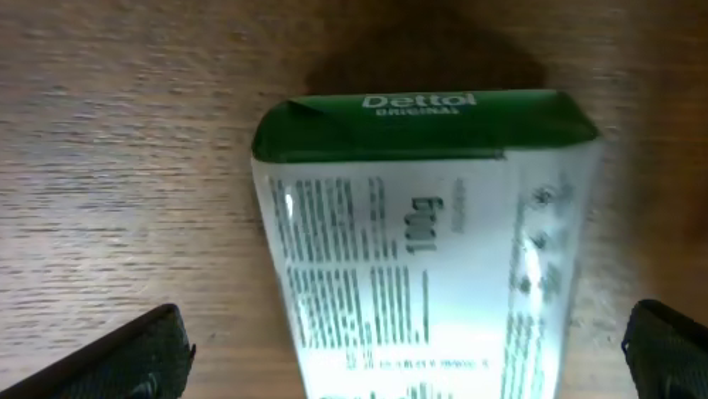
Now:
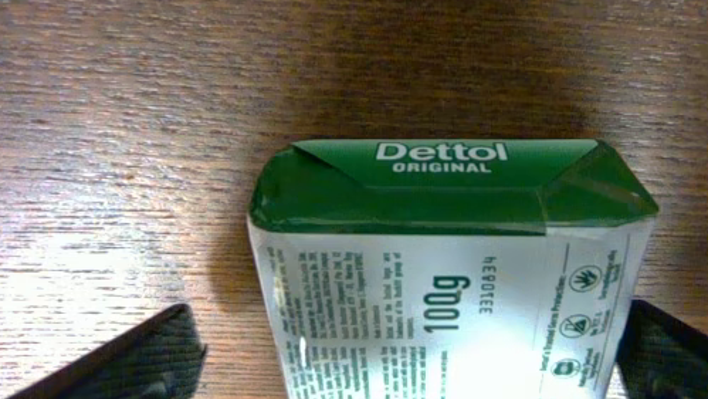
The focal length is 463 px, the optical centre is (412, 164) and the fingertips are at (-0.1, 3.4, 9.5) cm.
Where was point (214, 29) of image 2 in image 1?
out of view
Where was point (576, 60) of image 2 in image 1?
[534, 19]
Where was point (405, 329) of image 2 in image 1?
[390, 250]
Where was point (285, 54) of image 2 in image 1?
[279, 20]
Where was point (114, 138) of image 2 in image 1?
[125, 101]
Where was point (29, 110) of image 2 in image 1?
[48, 77]
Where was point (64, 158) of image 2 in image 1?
[81, 121]
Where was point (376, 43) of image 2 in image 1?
[359, 8]
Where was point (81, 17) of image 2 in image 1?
out of view
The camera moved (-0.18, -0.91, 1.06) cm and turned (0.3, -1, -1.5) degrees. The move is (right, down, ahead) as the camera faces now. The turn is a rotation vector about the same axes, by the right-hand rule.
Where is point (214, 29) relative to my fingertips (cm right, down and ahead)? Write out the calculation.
Same point in image 1: out of view, so can't triangulate
Estimated depth ≈ 7.6 cm
Right of the camera = (x − centre x) × depth ÷ focal length = (214 − 412) × 7.6 ÷ 463 = -3.3 cm
Down from the camera = (y − centre y) × depth ÷ focal length = (29 − 164) × 7.6 ÷ 463 = -2.2 cm
Offset = (right, down, depth) − fingertips = (-3.3, -2.2, 7.6) − (-0.1, 3.4, 9.5) = (-3.2, -5.6, -1.9) cm
Between the fingers? no
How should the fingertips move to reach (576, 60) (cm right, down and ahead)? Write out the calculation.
Same point in image 1: (534, 19)
Lens distortion: small
With the camera's turn undone = (534, 19) rotated by (-0.3, 1, 1.5) degrees = (546, 24)
Disparity in y = 24 − 60 = -36 px
Pixels from centre = 24 − 164 = -140 px
Depth = (focal length × move down − pixels from centre × move ahead) ÷ disparity = (463 × (-0.91) − (-140) × 1.06) ÷ (-36) = (-421.33 − (-148.4)) ÷ (-36) = -272.93 ÷ (-36) = 7.6 cm
Right of the camera = (x − centre x) × depth ÷ focal length = (576 − 412) × 7.6 ÷ 463 = 2.7 cm
Down from the camera = (y − centre y) × depth ÷ focal length = (60 − 164) × 7.6 ÷ 463 = -1.7 cm
Offset = (right, down, depth) − fingertips = (2.7, -1.7, 7.6) − (-0.1, 3.4, 9.5) = (2.8, -5.1, -1.9) cm
Between the fingers? no
